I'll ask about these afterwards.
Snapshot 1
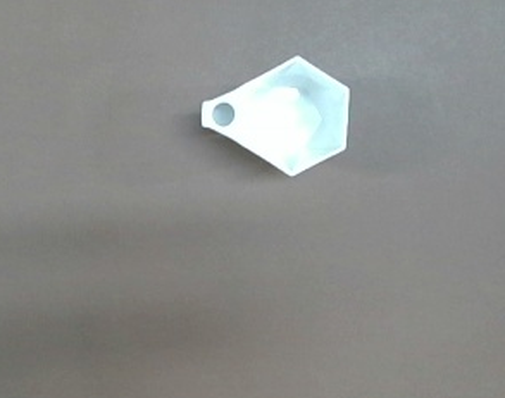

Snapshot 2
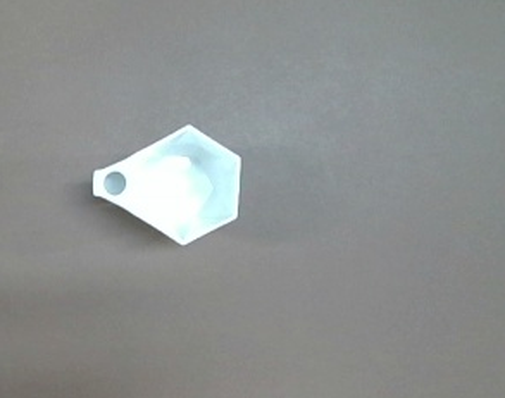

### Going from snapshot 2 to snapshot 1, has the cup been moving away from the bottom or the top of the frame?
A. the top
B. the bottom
B

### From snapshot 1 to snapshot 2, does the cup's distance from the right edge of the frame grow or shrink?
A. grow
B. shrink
A

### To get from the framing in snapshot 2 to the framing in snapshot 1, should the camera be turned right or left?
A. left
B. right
A

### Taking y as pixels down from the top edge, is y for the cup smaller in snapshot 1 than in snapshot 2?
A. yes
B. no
A

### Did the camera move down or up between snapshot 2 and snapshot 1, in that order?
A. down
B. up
A

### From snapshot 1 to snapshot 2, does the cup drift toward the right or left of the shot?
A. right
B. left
B

